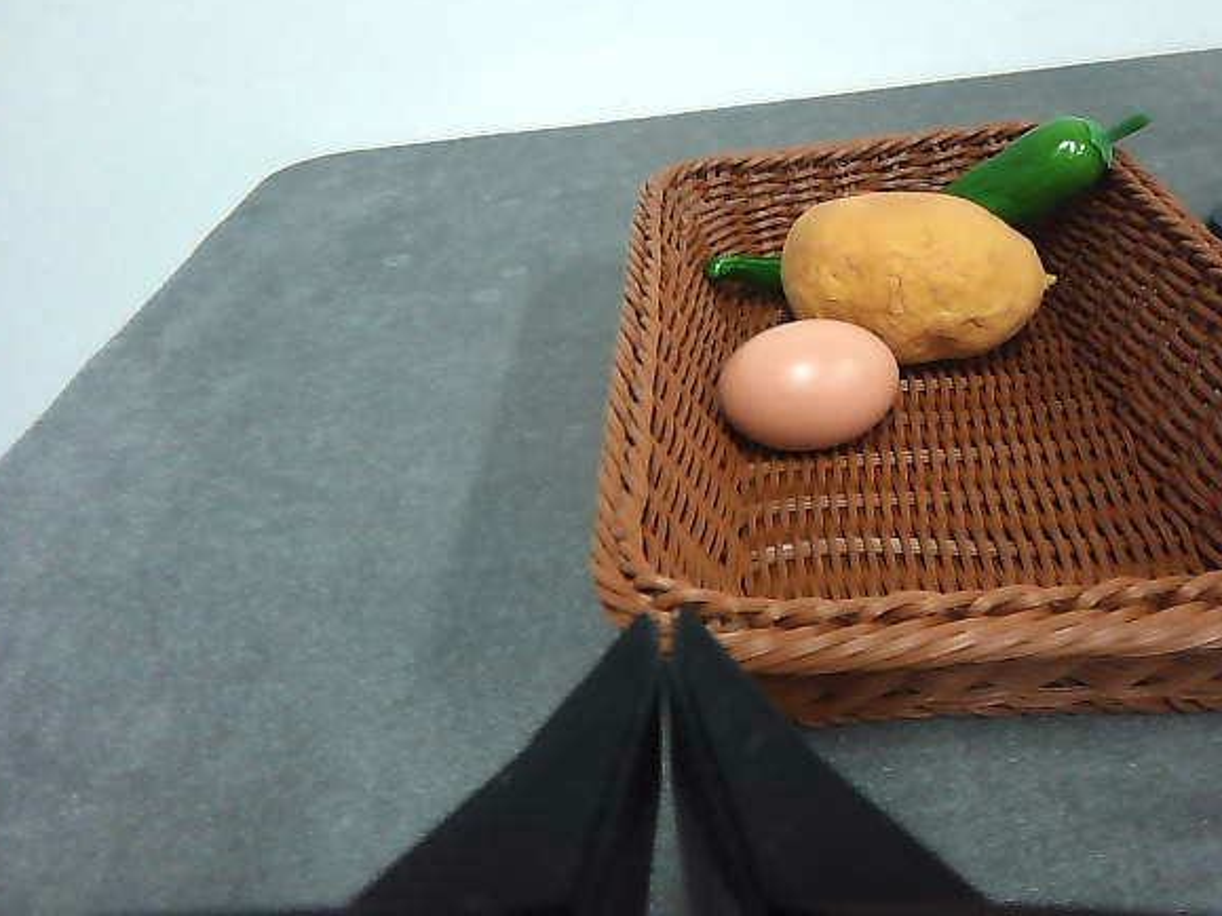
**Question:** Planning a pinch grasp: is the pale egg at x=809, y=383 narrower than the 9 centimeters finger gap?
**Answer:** yep

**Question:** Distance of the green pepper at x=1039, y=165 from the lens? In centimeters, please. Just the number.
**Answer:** 36.7

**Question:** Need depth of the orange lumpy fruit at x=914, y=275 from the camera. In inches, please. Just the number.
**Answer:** 12.8

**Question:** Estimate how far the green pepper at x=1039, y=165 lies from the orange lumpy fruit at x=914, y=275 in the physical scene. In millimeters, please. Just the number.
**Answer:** 85

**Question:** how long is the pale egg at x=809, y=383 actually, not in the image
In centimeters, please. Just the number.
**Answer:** 6.0

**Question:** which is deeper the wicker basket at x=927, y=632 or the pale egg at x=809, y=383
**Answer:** pale egg

